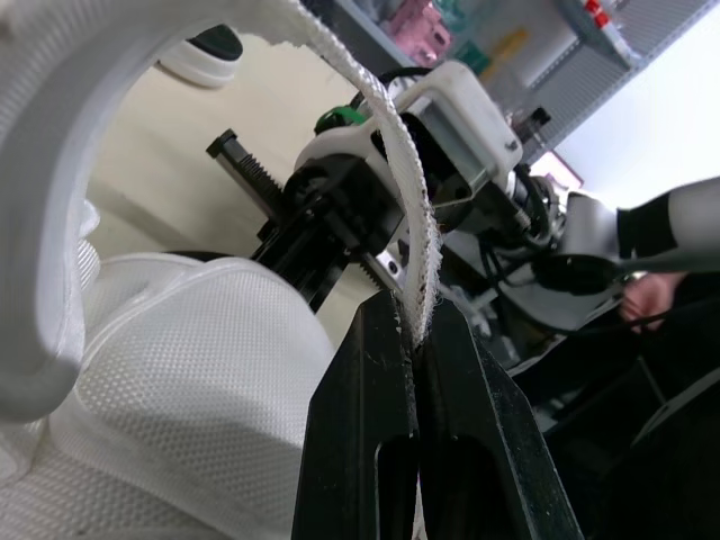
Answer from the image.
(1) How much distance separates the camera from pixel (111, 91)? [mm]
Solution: About 60mm.
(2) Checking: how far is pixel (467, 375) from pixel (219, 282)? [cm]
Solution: About 8.5cm.
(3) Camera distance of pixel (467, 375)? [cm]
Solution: About 6.5cm.
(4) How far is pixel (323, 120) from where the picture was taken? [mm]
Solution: About 225mm.
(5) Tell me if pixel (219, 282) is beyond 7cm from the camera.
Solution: Yes.
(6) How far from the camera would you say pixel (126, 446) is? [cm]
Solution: About 7.9cm.
